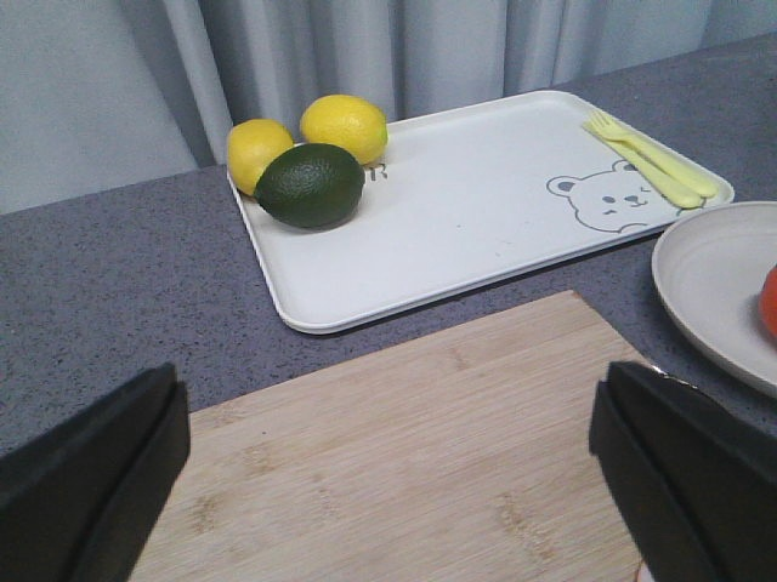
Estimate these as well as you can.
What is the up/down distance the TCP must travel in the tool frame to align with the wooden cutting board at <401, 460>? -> down: 12.3 centimetres
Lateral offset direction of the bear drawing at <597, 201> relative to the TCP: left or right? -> right
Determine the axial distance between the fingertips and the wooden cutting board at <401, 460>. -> about 14.8 centimetres
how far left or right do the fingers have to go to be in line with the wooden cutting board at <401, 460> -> right: 0.8 centimetres
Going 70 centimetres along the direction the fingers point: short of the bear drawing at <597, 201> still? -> no
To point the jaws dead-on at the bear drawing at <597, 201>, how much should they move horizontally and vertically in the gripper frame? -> right: 17.8 centimetres and down: 5.2 centimetres
